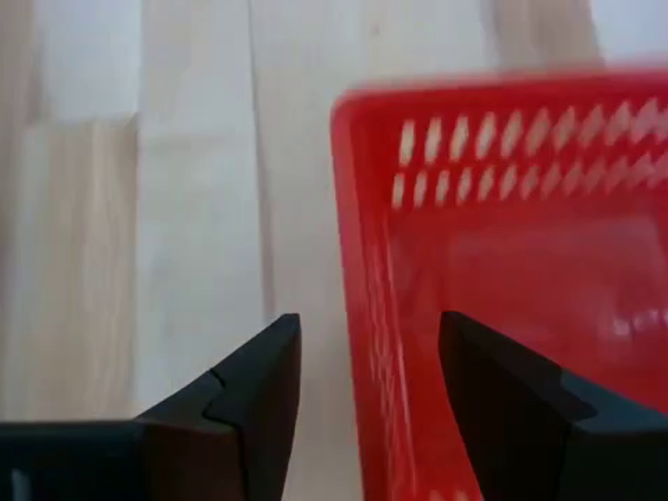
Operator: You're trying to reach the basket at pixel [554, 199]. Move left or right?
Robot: The basket at pixel [554, 199]? right.
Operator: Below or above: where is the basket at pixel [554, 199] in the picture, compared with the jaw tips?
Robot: The basket at pixel [554, 199] appears above the jaw tips in the picture.
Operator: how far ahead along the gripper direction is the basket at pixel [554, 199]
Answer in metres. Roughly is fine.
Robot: 0.05 metres.
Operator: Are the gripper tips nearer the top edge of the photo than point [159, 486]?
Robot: Yes.
